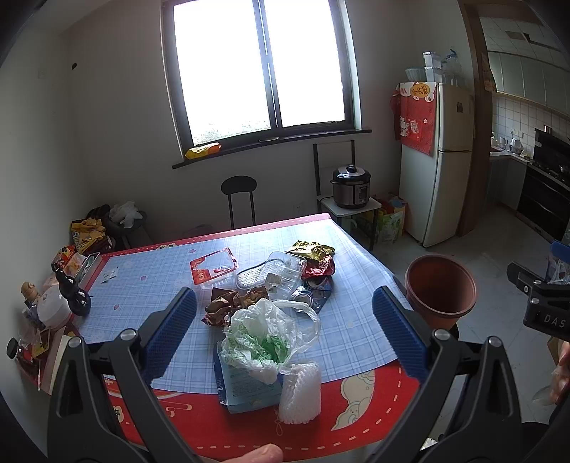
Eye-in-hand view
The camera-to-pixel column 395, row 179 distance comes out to 76.6 in.
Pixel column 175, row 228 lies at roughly 63.1 in from the camera.
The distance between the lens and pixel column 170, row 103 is 46.5 in.
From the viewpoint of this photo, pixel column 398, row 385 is 12.0 in away.
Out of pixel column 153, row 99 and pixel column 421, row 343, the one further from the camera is pixel column 153, row 99.
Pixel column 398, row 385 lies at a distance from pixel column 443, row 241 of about 75.4 in.
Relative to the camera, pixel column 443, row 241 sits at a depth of 67.0 in.
